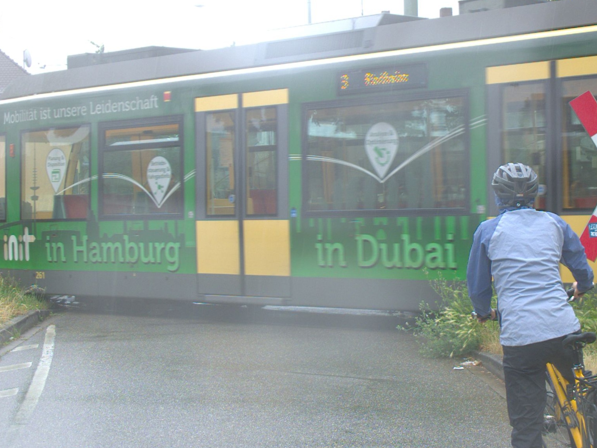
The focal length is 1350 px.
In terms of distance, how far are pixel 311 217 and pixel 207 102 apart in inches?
86.7

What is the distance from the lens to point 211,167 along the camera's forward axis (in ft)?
53.5

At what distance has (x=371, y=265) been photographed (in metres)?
14.3

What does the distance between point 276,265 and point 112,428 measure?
667 centimetres

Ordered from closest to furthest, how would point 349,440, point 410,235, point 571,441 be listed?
1. point 571,441
2. point 349,440
3. point 410,235

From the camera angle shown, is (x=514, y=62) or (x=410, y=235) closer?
(x=514, y=62)

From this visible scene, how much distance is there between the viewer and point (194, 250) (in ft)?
53.7

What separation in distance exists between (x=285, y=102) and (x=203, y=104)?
133 cm

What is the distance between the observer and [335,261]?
48.4ft

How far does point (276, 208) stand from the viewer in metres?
15.3

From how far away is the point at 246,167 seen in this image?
16.7 m

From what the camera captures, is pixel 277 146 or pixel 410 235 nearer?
pixel 410 235

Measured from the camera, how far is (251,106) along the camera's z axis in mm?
15687

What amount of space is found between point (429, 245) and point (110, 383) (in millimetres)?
4288

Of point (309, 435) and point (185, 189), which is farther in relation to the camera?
point (185, 189)

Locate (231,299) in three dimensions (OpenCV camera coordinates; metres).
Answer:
(-0.79, 0.88, 15.87)

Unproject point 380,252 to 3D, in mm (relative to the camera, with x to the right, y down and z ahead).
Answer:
(871, 304, 14299)

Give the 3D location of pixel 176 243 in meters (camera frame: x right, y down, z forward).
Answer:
(-1.50, 0.23, 16.62)

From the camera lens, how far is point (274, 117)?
15.4 meters

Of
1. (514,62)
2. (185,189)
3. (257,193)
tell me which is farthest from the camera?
(257,193)

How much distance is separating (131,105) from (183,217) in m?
1.76

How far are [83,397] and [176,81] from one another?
7235 mm

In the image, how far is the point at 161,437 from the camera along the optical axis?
8474 millimetres
